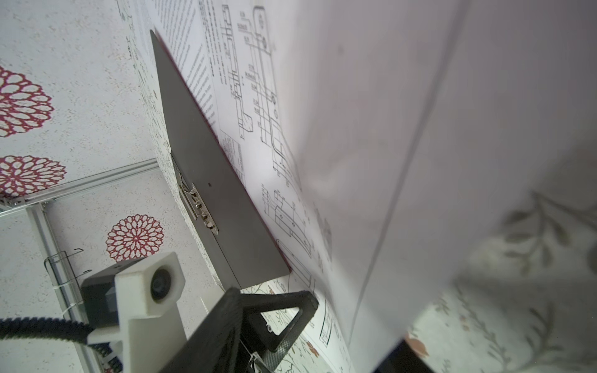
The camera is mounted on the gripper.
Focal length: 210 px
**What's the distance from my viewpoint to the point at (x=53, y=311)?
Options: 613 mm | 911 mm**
613 mm

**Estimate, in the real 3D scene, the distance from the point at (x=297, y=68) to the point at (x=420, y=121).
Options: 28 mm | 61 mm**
61 mm

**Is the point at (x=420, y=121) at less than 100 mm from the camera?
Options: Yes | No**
Yes

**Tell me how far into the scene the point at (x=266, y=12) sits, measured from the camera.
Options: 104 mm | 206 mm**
104 mm

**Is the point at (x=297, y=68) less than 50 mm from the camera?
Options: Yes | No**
No

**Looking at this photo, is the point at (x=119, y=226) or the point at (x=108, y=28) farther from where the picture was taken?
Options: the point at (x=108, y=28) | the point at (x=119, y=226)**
the point at (x=119, y=226)

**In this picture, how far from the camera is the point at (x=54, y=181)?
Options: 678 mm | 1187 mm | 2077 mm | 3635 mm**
678 mm

